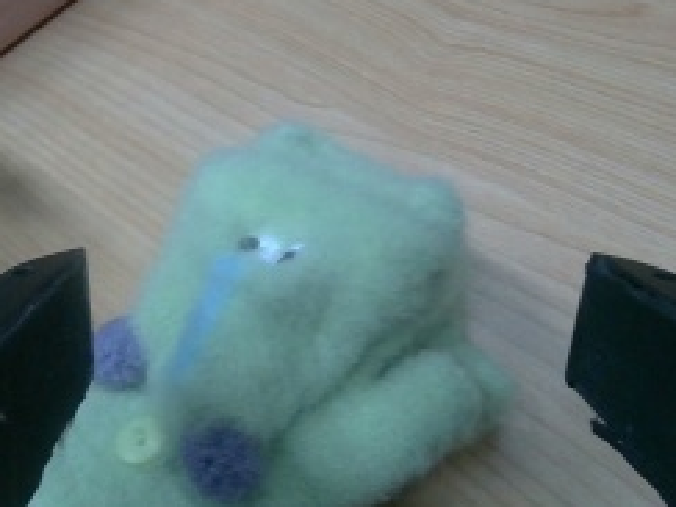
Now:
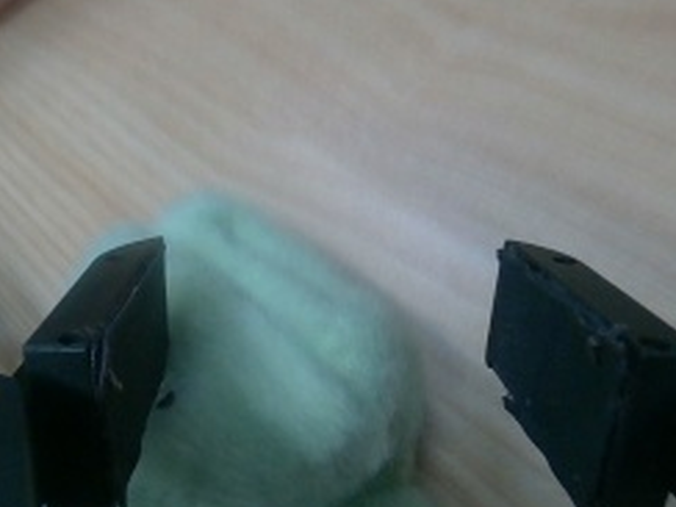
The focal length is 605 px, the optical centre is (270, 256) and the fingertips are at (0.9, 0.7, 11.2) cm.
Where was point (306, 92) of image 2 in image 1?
[333, 72]
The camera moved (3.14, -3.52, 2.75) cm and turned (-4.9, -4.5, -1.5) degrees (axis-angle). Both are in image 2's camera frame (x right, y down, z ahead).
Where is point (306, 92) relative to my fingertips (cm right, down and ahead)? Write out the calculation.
Match in image 1: (333, 72)
Lens distortion: small
Corrected for the turn = (333, 72) rotated by (4.9, 4.5, 1.5) degrees = (390, 14)
Disparity in x = 390 - 306 = 84 px
Pixels from centre = 390 - 270 = 120 px
Depth = (focal length · move right - pixels from centre · move ahead) / disparity = (605 · 3.14 - 120 · 2.75) / 84 = (1899.7 - 330) / 84 = 1569.7 / 84 = 18.7 cm
Right of the camera = (x - centre x) · depth / focal length = (306 - 270) · 18.7 / 605 = 1.1 cm
Down from the camera = (y - centre y) · depth / focal length = (92 - 256) · 18.7 / 605 = -5.1 cm
Offset = (right, down, depth) - fingertips = (1.1, -5.1, 18.7) - (0.9, 0.7, 11.2) = (0.2, -5.8, 7.5) cm
Between the fingers? no
